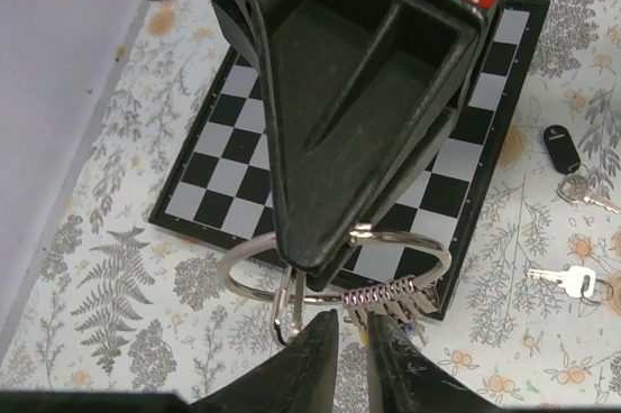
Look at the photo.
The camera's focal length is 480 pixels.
**Question:** With the camera held level facing south, which way from centre lies the checkerboard near (213, 205), east or west?
**Answer:** East

**Question:** To centre the checkerboard near (213, 205), which direction would be productive to pan, right or left?
**Answer:** Left

